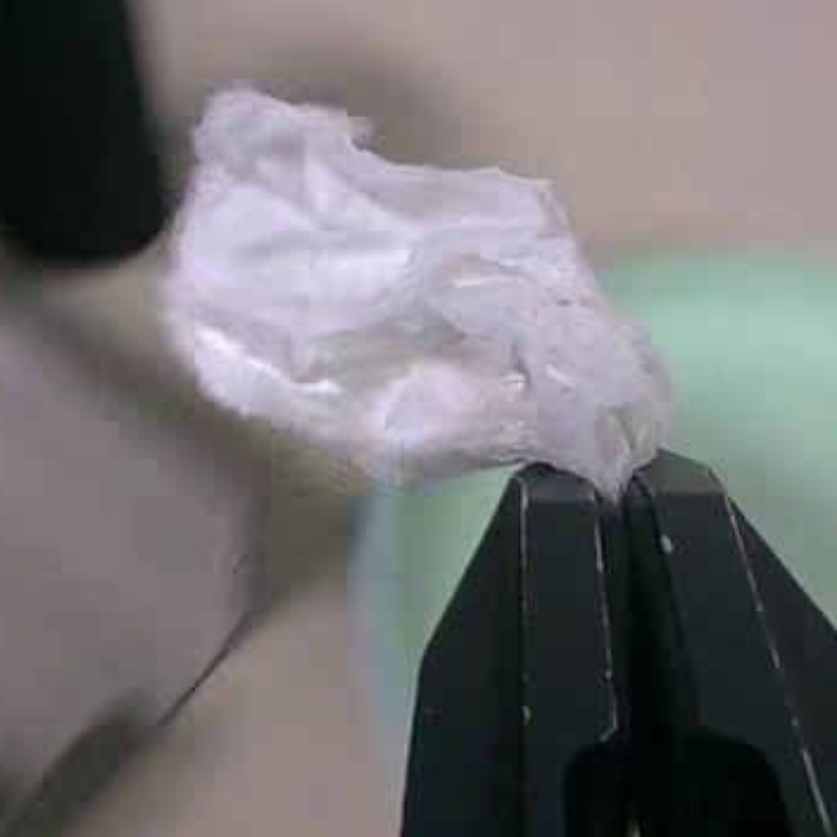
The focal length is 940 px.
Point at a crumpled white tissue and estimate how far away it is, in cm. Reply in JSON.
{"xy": [407, 324], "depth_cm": 10.4}
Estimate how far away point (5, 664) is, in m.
0.19
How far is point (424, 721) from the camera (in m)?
0.06
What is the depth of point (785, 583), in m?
0.07
